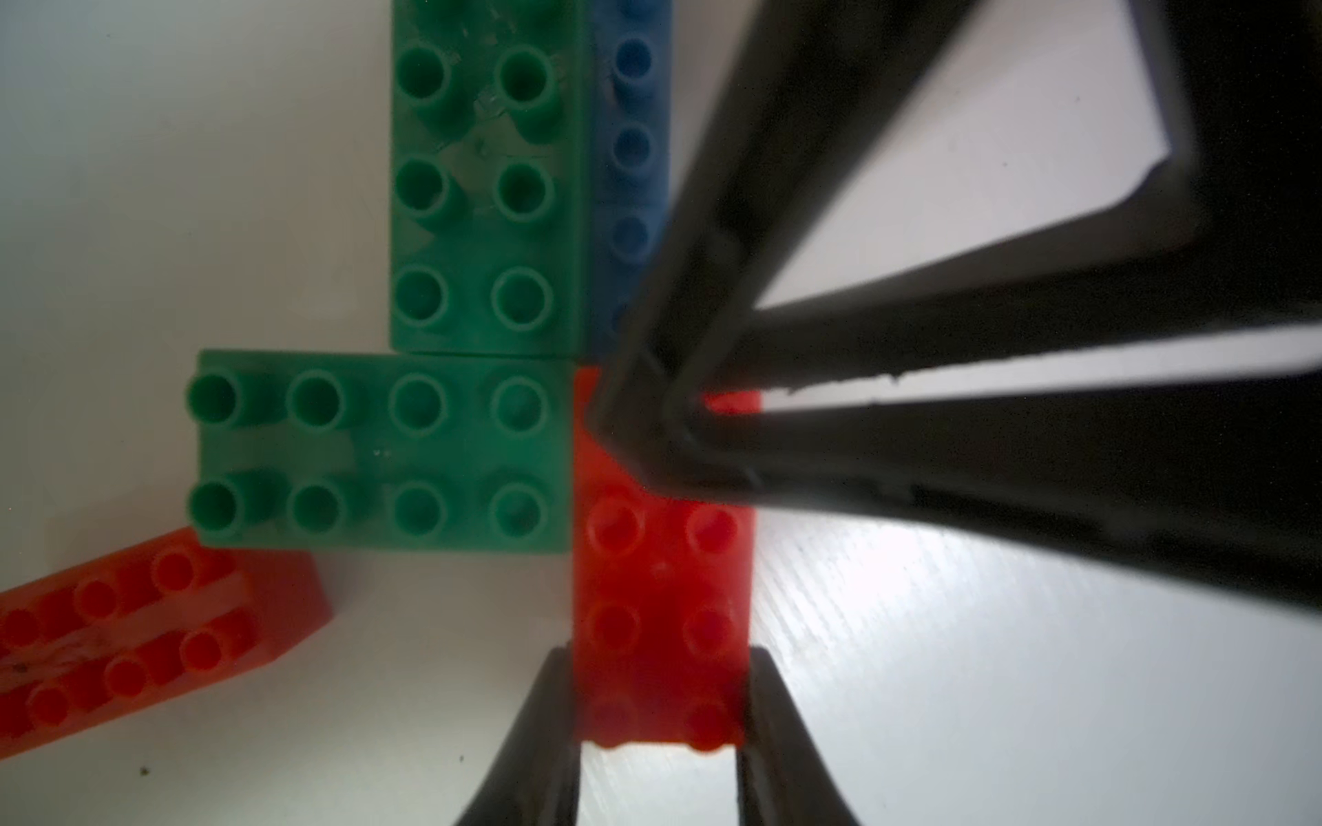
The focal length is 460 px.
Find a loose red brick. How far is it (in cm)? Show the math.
Location: (142, 637)
Edges: (118, 551), (171, 698)
Size in the image = sqrt((171 - 118)^2 + (698 - 551)^2) = 156 px
Actual size ≈ 3.1 cm
Distance from the camera = focal length * actual size / size in the image = 460 * 3.1 / 156 = 9.1 cm
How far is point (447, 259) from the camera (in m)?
0.084
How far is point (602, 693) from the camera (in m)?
0.082
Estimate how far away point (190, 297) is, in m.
0.111
